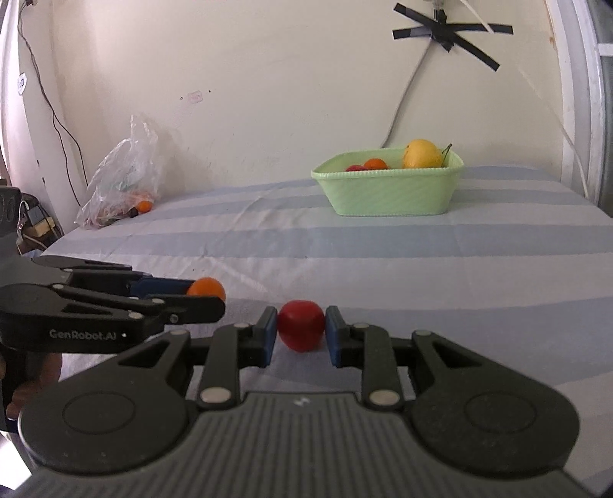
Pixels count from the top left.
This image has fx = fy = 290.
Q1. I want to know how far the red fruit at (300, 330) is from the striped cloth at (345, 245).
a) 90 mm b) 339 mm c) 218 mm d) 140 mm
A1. d

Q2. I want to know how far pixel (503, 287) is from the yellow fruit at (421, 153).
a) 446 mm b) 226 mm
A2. b

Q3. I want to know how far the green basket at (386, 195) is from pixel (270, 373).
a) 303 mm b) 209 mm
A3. b

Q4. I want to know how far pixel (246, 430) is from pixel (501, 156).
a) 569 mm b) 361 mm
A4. a

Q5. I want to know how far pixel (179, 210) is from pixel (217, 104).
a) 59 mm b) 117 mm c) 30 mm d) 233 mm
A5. d

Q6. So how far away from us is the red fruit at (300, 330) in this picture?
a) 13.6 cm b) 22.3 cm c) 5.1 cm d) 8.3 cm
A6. a

